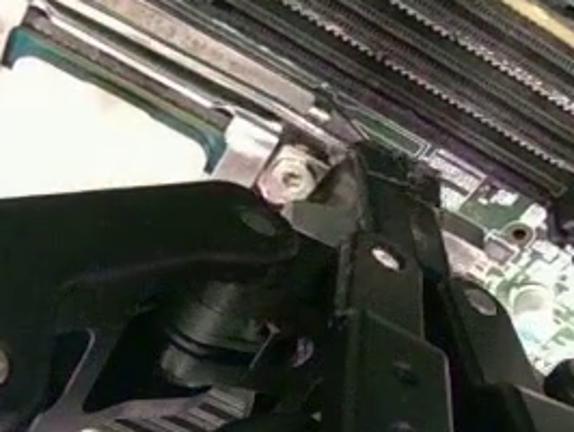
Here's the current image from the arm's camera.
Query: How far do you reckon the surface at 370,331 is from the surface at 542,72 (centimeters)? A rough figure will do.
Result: 7 centimeters.
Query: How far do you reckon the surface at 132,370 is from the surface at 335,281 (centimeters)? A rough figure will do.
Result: 3 centimeters.
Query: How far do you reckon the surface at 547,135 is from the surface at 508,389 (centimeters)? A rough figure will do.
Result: 6 centimeters.
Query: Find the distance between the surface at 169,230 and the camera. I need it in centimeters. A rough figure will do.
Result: 10 centimeters.
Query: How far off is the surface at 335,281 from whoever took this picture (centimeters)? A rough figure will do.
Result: 11 centimeters.
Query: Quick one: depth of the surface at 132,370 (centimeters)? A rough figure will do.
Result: 10 centimeters.
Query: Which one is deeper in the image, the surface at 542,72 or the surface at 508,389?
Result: The surface at 542,72.
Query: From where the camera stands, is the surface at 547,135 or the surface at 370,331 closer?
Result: The surface at 370,331.
